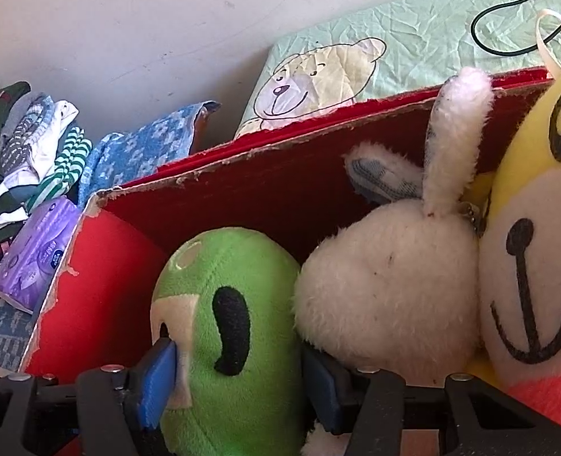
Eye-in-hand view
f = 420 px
In this picture, how far from the camera is the green plush toy located at (x=237, y=321) (mm)? No need to be exact. Number only. 126
Tell me the distance from the viewpoint to point (x=40, y=70). Measure in mm. No need to be exact. Number only. 659
Estimate the distance between the camera and point (x=145, y=221). Measure in mm. No need to be exact. Number only. 245
Length of the straight line joining the green plush toy located at (x=237, y=321) and the purple tissue pack located at (x=30, y=258) (mm)? No need to be exact. Number only. 448
